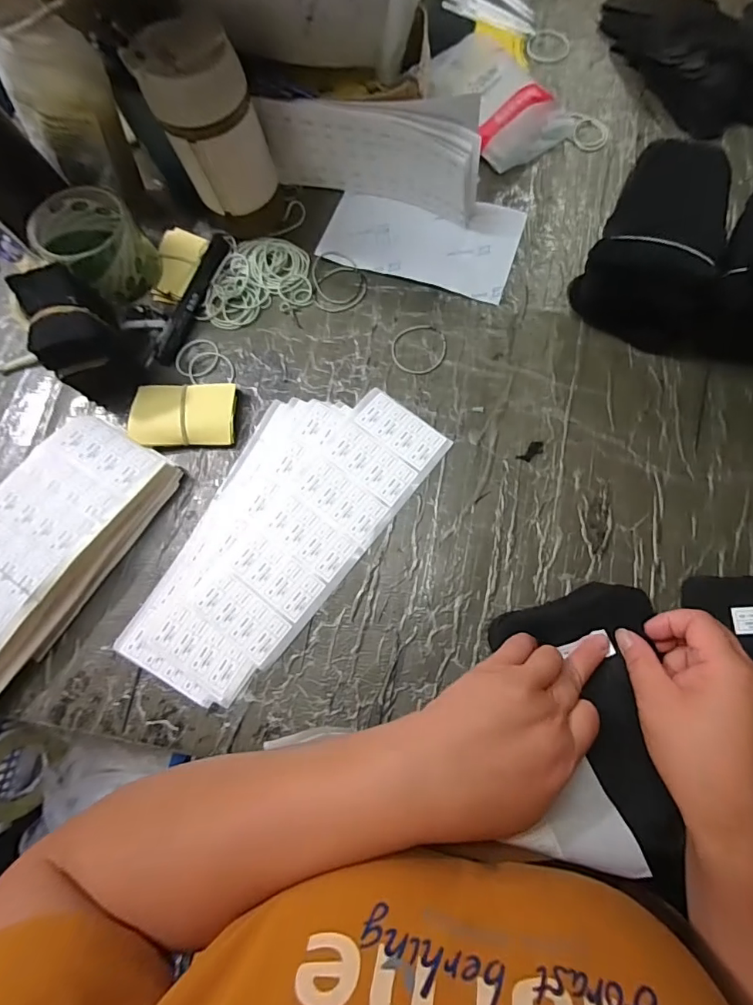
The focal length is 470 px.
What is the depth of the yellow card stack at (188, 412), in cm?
44.8
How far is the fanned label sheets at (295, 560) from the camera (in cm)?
42.1
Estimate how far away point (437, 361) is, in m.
0.471
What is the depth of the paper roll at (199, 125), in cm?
43.6
